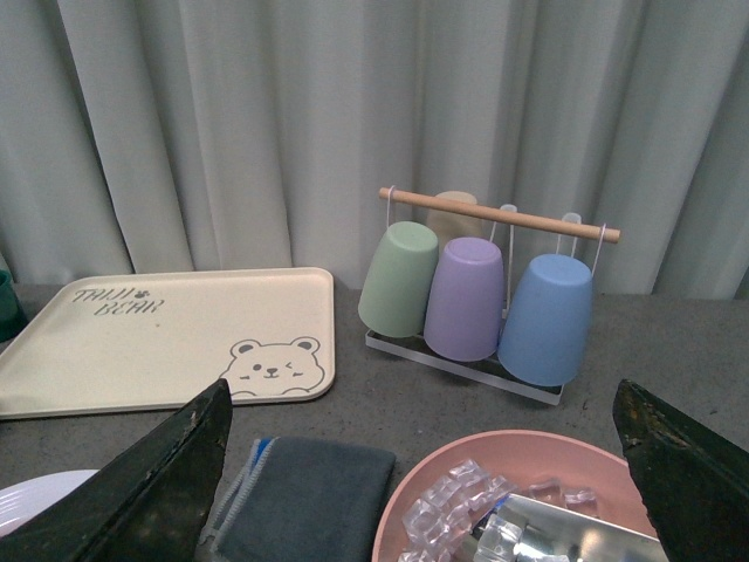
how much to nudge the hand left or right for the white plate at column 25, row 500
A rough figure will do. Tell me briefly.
Just about 280 mm left.
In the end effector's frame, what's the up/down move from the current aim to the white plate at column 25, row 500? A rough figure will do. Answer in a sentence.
I'd say 254 mm down.
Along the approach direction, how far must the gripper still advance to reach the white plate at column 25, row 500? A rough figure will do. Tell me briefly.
About 151 mm.
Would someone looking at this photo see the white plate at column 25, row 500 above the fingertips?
No.
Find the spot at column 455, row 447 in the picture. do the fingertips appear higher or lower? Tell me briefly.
In the picture, the fingertips appear higher than the spot at column 455, row 447.
